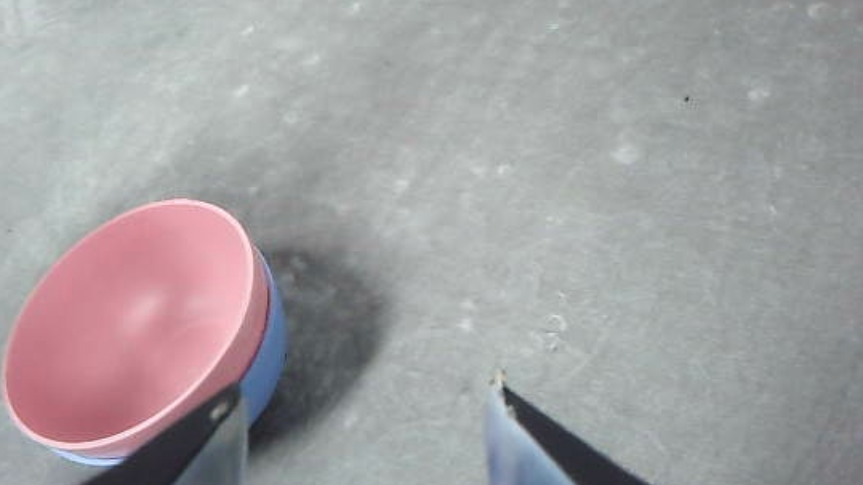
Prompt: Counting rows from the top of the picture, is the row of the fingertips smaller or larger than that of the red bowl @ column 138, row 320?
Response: The row number is larger for the fingertips.

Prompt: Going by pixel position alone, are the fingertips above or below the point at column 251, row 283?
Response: The fingertips appear below the point at column 251, row 283 in the picture.

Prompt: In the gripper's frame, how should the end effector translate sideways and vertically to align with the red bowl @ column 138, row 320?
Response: You'd move 14.1 cm left and 12.5 cm down.

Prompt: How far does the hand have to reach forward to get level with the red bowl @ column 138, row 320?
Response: That'd be 29.1 cm.

